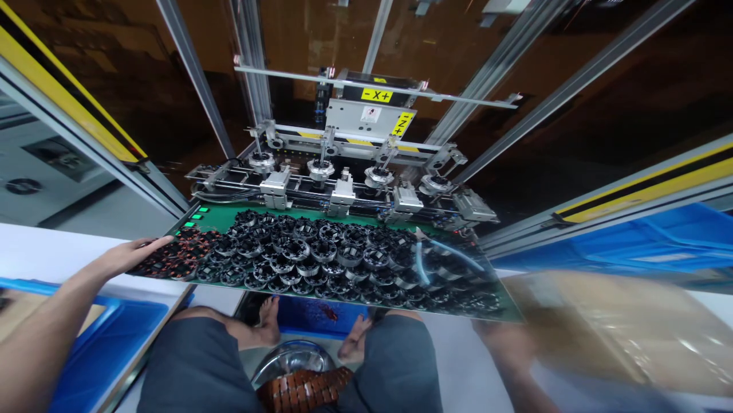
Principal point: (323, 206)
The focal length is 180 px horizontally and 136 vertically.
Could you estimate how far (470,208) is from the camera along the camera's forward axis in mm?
460

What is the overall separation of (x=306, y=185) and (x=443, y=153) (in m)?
0.461

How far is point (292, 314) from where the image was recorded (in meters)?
1.053

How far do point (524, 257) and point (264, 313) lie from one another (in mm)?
1096

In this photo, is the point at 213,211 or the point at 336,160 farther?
the point at 336,160

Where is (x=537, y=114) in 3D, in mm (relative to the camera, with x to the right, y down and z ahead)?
(664, -381, 553)

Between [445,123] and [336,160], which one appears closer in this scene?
[336,160]

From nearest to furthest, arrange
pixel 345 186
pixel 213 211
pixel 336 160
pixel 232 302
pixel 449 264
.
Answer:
pixel 449 264, pixel 345 186, pixel 213 211, pixel 336 160, pixel 232 302

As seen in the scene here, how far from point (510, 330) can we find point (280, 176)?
0.790m

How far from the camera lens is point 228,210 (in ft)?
1.818

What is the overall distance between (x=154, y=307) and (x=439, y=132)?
4.922 feet

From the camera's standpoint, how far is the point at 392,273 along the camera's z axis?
355 mm

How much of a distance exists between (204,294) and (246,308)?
0.241m

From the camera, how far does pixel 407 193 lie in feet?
1.568

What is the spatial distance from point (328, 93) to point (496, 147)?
67.9cm

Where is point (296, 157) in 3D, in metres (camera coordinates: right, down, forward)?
(-0.183, -0.417, 1.152)

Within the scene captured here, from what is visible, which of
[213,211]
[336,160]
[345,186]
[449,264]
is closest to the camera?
[449,264]

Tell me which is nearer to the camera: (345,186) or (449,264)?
(449,264)

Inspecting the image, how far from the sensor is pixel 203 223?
1.685 ft

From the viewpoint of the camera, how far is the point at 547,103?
536 mm

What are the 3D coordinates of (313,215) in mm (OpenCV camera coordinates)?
(-36, 39, 579)

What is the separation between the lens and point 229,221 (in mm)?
507

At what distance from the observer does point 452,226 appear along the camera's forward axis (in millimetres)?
521
